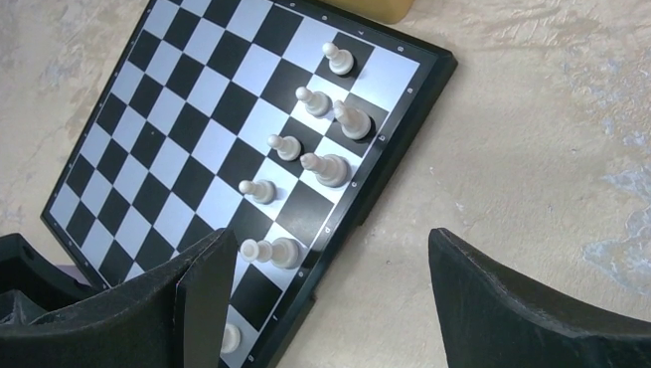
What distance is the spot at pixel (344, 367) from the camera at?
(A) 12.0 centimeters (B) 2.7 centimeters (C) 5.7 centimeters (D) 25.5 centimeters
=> (D)
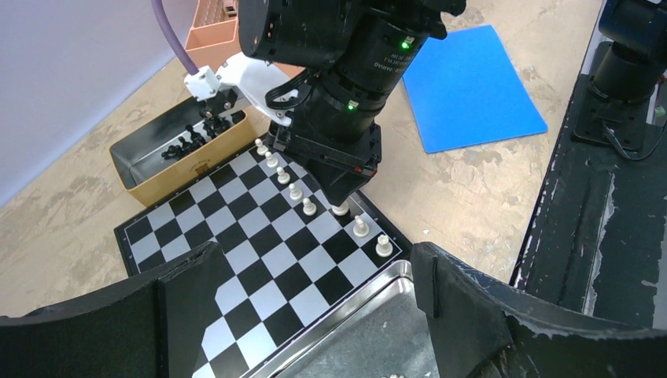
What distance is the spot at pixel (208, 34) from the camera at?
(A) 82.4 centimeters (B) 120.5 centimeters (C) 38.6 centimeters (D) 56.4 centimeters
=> (D)
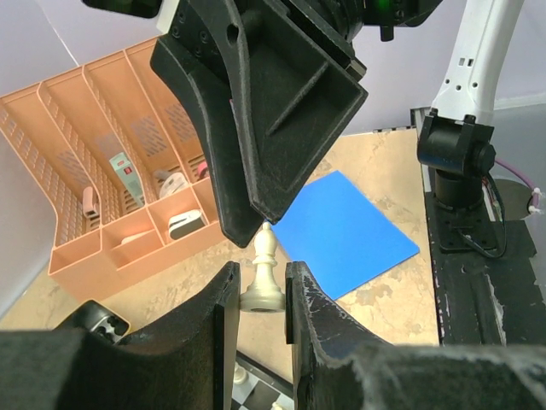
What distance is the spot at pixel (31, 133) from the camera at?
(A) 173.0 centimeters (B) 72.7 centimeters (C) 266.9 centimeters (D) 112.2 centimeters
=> (B)
